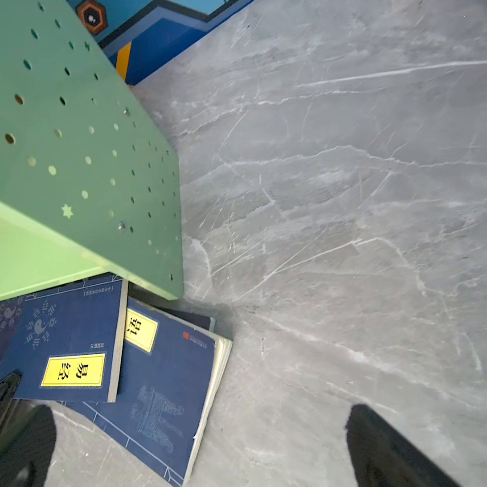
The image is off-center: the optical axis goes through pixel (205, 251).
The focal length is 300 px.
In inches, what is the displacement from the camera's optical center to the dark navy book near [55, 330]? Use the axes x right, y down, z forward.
[-6.9, 3.7, 14.6]
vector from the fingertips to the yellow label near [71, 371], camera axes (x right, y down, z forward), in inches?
[-5.5, 3.0, 9.4]
